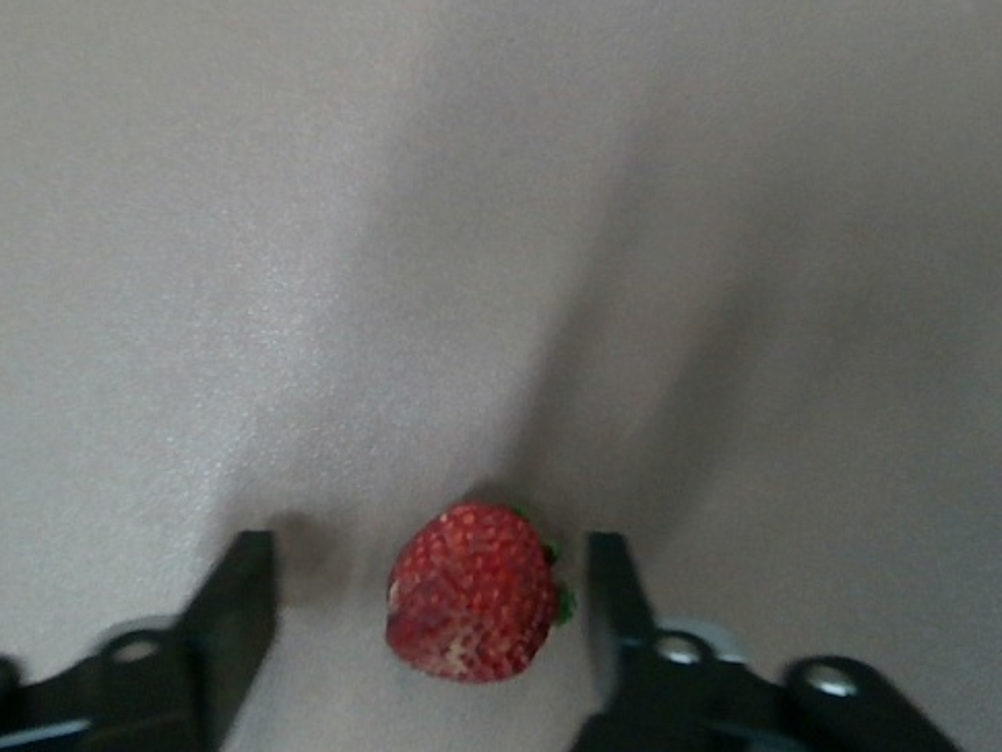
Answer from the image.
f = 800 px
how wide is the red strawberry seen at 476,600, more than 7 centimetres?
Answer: nope
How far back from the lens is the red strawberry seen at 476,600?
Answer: 14.6 centimetres.
